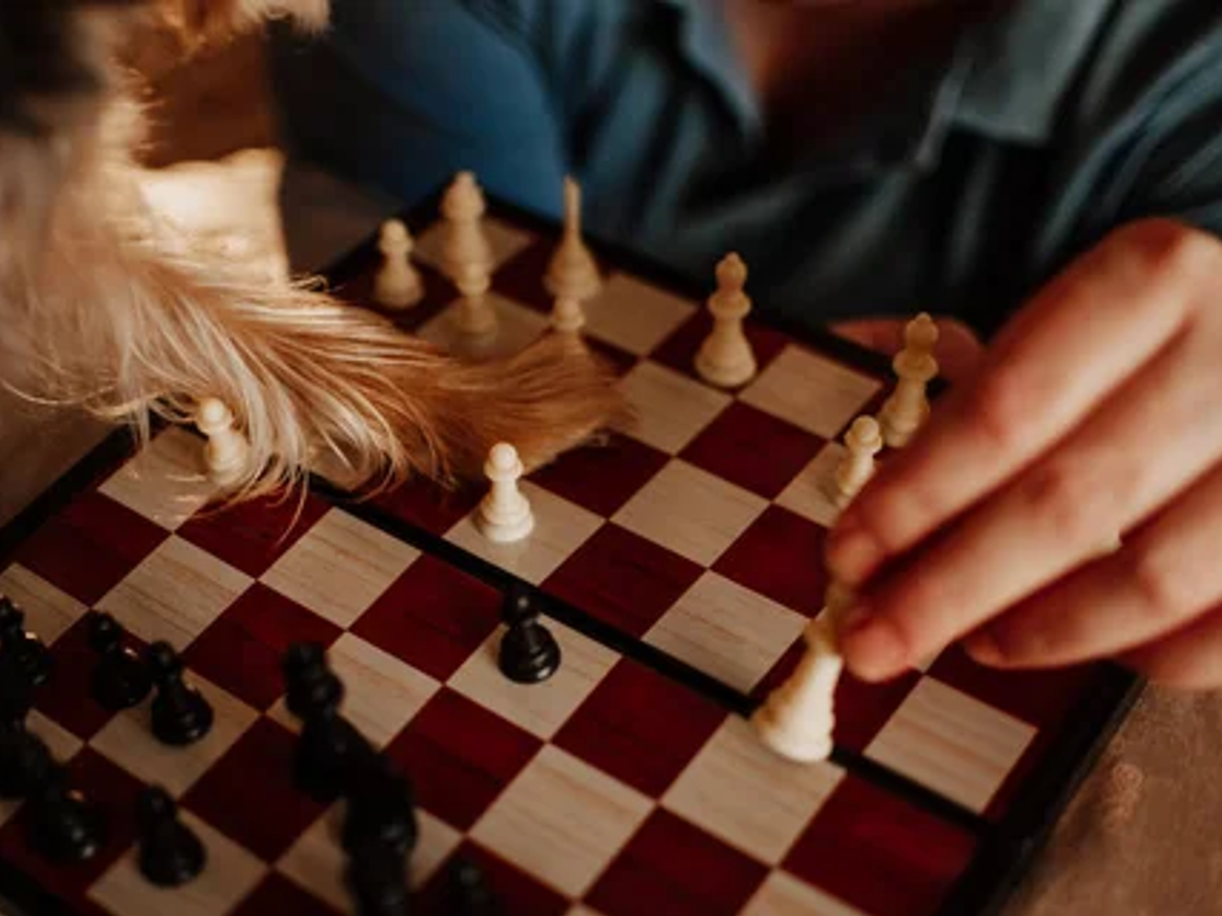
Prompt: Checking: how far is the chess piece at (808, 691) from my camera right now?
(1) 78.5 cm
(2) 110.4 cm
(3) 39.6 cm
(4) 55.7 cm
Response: 3

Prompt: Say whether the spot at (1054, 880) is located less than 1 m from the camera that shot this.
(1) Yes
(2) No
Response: 1

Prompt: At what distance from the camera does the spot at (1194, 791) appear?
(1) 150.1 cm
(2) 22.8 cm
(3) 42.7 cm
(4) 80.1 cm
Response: 3

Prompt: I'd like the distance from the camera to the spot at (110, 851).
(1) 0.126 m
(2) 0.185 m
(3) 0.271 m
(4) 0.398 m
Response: 4

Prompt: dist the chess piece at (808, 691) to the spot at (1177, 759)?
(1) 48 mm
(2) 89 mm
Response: 2

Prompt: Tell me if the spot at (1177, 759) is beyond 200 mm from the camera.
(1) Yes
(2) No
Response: 1

